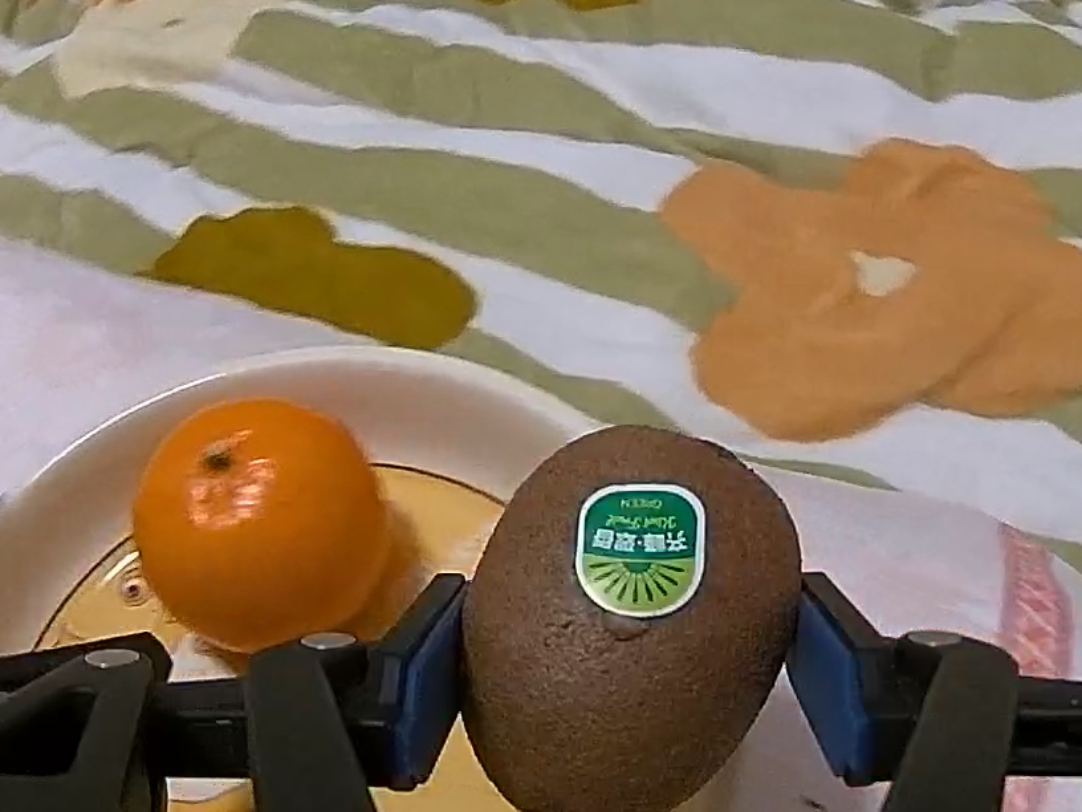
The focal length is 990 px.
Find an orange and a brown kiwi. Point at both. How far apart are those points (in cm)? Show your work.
Orange: at (259, 523), depth ≈ 19.8 cm
Brown kiwi: at (597, 719), depth ≈ 11.5 cm
Gap in the image plane ≈ 7.4 cm
Depth gap = 19.8 − 11.5 = 8.3 cm
Straight-line distance = √(gap in the image plane² + depth gap²) = √(7.4² + 8.3²) = 11.1 cm
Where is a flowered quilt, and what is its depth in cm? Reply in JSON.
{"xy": [1040, 204], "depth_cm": 58.2}
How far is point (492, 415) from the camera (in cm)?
24.4
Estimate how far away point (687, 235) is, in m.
0.596
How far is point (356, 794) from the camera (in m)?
0.070
